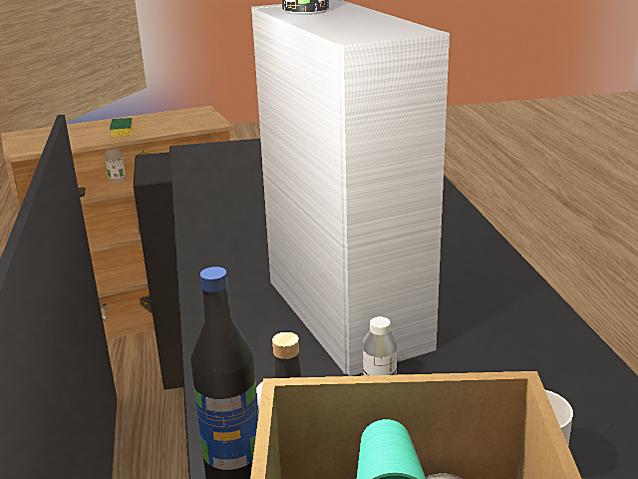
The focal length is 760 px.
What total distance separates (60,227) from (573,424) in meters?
1.309

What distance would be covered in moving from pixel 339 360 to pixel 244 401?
308 mm

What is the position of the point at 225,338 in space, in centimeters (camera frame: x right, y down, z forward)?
(-11.0, 11.7, 89.7)

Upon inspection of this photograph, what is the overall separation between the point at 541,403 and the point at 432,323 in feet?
1.485

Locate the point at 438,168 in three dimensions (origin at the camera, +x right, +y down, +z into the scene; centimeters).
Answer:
(17.5, -10.5, 110.4)

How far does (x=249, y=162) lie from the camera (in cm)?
208.9

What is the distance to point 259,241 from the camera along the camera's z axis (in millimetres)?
1638

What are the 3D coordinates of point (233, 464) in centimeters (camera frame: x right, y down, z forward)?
(-10.7, 28.3, 95.8)

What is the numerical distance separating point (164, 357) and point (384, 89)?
1.757m

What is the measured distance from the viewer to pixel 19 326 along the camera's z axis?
4.421ft

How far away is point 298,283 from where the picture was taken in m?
1.320

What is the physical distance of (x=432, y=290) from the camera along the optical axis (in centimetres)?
119.3

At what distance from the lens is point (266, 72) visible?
1.247 meters

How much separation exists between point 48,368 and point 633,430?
110.3 cm

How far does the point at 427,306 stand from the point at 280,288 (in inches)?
13.00

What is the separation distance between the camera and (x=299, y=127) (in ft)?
3.807

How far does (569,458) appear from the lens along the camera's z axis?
699 millimetres

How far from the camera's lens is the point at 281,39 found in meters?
1.154
